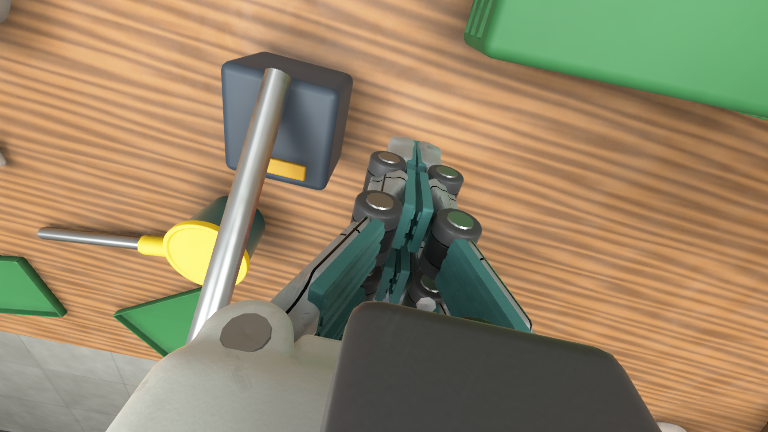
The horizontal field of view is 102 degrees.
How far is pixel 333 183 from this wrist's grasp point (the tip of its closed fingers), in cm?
26.8

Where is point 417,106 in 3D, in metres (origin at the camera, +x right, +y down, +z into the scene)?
(0.037, -0.121, 0.345)

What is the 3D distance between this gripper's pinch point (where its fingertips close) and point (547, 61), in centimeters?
15.9

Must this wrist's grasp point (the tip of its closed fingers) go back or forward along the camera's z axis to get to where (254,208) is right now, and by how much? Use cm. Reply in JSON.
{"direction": "forward", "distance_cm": 8.9}

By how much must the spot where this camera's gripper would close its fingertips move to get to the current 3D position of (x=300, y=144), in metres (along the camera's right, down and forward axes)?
(-0.085, -0.057, 0.134)

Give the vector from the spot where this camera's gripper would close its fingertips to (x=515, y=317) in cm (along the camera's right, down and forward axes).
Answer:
(2.0, 3.1, -8.0)

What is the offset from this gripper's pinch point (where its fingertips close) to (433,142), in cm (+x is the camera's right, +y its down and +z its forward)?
(4.9, -7.8, 21.7)

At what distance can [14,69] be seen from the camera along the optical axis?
1.158 ft

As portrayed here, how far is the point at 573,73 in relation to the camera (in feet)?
0.730

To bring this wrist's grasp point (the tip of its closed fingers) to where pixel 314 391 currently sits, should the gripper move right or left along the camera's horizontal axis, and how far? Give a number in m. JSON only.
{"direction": "left", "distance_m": 0.019}

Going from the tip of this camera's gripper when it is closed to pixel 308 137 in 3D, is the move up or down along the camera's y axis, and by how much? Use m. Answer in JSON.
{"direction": "up", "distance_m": 0.062}

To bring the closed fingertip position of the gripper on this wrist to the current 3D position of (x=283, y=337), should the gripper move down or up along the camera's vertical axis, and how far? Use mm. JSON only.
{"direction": "down", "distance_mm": 28}

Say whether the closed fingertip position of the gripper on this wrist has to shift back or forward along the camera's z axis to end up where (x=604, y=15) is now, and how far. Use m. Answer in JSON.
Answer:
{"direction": "forward", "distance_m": 0.051}

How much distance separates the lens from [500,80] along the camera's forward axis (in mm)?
325

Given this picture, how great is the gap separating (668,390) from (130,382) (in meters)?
3.088

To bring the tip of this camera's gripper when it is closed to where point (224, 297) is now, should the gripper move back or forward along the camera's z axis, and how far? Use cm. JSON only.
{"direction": "forward", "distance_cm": 7.6}

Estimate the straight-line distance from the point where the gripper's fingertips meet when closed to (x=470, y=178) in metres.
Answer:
0.261

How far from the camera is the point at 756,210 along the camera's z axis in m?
0.385

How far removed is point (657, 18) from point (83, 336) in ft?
3.200

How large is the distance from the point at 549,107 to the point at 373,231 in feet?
1.094
